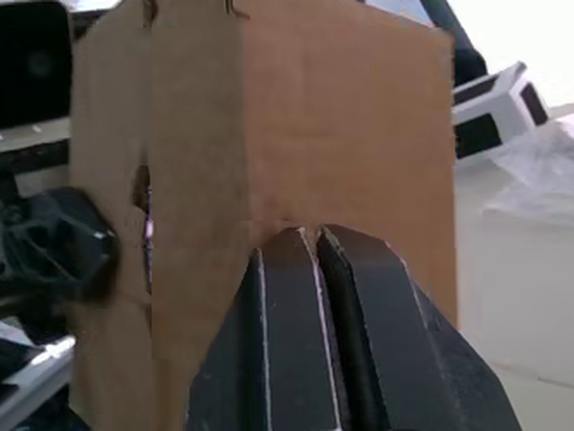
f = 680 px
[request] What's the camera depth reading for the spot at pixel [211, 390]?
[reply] 6.5 cm
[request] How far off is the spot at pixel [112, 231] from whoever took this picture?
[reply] 15.2 cm
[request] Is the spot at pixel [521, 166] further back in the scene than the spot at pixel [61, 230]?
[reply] yes
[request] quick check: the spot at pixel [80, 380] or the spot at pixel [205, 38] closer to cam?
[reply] the spot at pixel [205, 38]
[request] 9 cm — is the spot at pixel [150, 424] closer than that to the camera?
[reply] no
